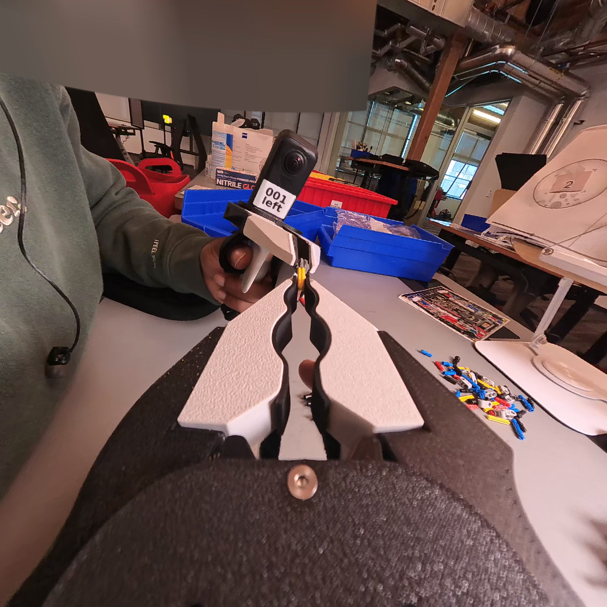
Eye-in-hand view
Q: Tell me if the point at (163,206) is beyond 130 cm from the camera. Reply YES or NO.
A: NO
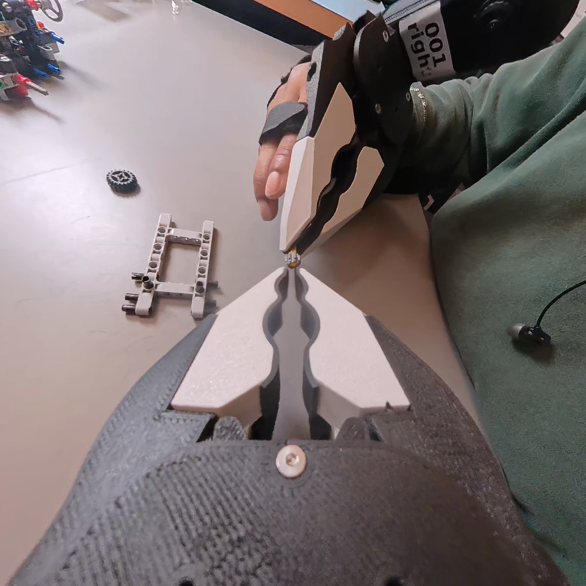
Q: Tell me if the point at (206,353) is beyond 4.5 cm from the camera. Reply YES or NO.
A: YES
